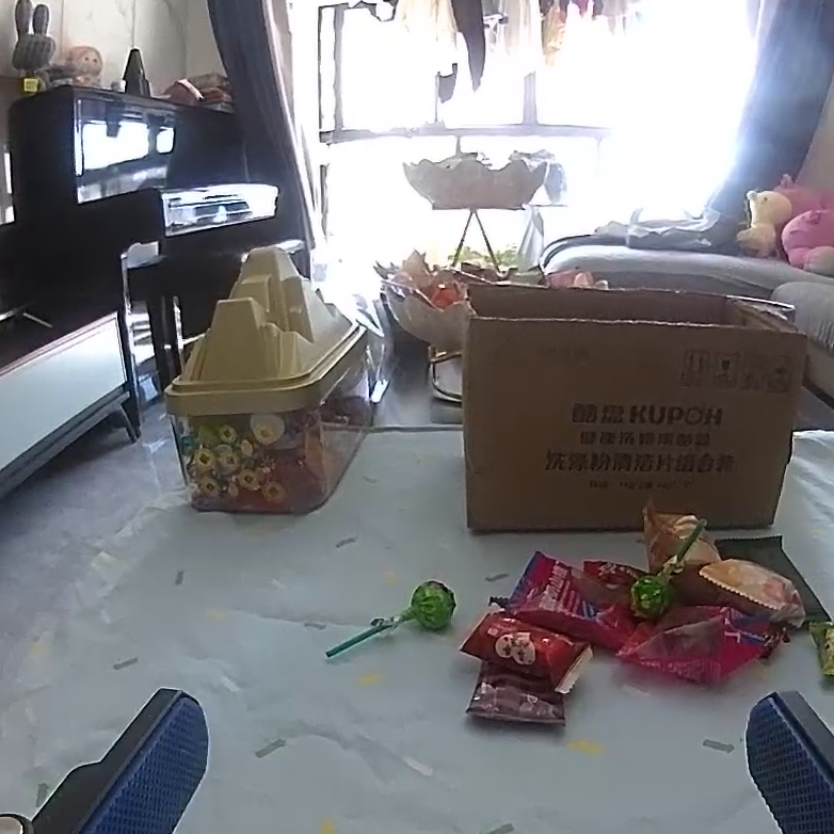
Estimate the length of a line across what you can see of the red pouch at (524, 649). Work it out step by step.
True span ≈ 5.5 cm
Edges: (473, 629), (578, 671)
Span in pixels = √((578 − 473)² + (671 − 629)²) = 113 px
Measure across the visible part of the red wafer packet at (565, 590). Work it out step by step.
True span ≈ 6.4 cm
Edges: (521, 575), (629, 613)
Span in pixels = √((629 − 521)² + (613 − 575)²) = 114 px
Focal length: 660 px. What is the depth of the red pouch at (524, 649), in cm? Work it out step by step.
Depth = focal length × true span ÷ span in pixels = 660 × 5.5 ÷ 113 = 32.1 cm
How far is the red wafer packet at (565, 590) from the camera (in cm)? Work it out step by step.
Depth = focal length × true span ÷ span in pixels = 660 × 6.4 ÷ 114 = 37.1 cm
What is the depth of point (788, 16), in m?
2.094
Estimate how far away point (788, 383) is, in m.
0.404
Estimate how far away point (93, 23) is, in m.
1.614
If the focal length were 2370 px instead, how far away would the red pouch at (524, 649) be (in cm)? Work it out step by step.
Depth = focal length × true span ÷ span in pixels = 2370 × 5.5 ÷ 113 = 115.4 cm
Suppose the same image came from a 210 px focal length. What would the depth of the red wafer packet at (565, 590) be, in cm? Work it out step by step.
Depth = focal length × true span ÷ span in pixels = 210 × 6.4 ÷ 114 = 11.8 cm
